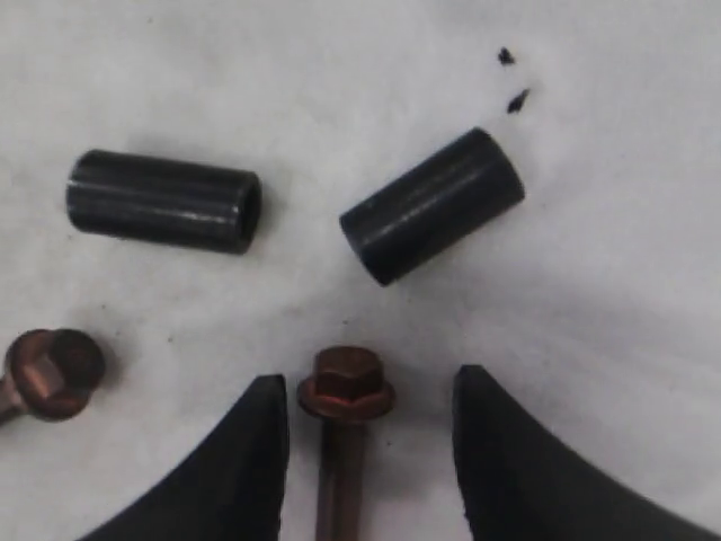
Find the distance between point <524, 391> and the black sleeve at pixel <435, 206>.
about 4.9 cm
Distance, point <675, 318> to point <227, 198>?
about 9.9 cm
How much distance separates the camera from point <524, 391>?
about 12.5 cm
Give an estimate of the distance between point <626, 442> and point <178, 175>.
about 11.3 cm
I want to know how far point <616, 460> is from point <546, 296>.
about 4.1 cm
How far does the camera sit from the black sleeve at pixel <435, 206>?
about 10.7 cm
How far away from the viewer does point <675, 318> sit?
about 12.2 cm
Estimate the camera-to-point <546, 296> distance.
about 12.2 cm
